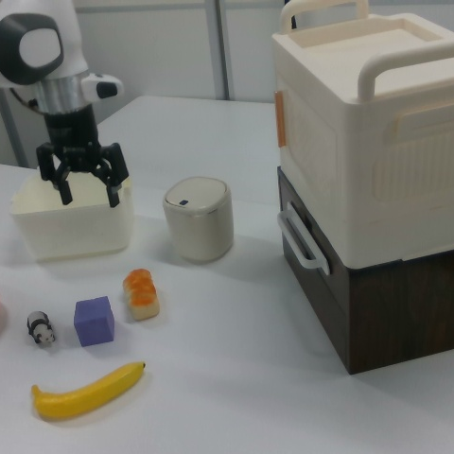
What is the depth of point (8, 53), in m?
0.720
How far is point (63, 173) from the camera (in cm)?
92.7
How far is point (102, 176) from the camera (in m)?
0.905
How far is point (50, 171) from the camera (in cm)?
96.3
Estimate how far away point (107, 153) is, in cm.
88.1
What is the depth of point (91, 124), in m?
0.879
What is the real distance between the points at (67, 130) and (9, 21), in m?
0.184
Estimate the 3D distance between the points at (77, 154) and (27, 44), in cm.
20.9
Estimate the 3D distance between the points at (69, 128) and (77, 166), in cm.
7.7
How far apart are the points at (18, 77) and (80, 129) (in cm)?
14.2
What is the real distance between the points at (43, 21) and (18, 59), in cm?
7.1
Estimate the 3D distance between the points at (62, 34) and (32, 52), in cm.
7.8
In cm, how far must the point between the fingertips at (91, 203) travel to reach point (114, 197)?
5.6
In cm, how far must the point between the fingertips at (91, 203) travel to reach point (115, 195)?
6.0
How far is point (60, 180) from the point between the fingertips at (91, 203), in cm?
6.3
